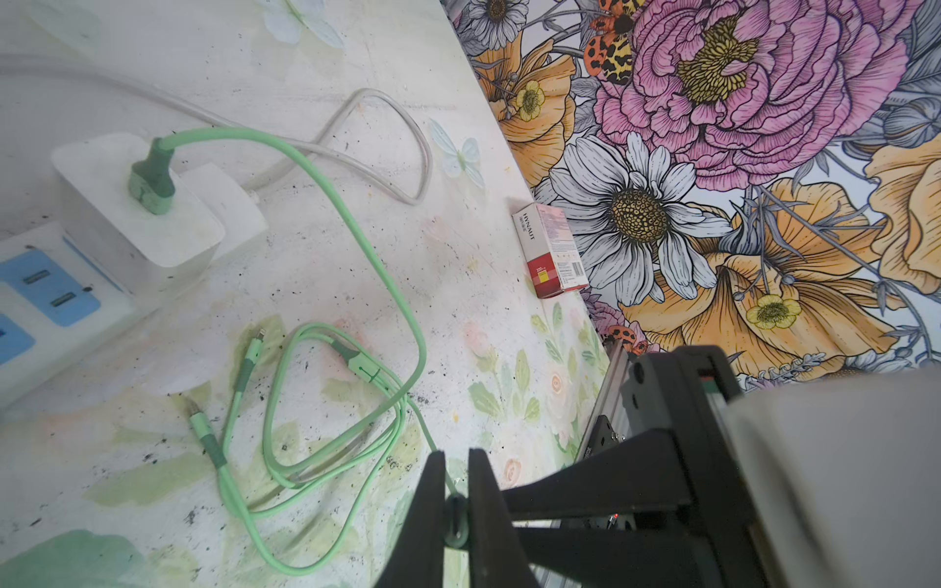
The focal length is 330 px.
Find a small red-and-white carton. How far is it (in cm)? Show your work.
Pixel: (550, 252)
Edges: (534, 202), (563, 291)
Apparent size = sqrt((563 - 534)^2 + (291 - 202)^2) = 94 px
Real size ≈ 13.3 cm
Distance from the camera = focal length * real size / apparent size = 330 * 13.3 / 94 = 46.7 cm
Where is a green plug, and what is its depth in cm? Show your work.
Pixel: (152, 186)
Edges: (130, 176), (169, 176)
Apparent size = 169 - 130 = 39 px
Real size ≈ 1.5 cm
Distance from the camera = focal length * real size / apparent size = 330 * 1.5 / 39 = 12.7 cm
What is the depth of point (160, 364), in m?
0.18
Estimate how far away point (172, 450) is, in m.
0.18
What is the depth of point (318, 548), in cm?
21.1
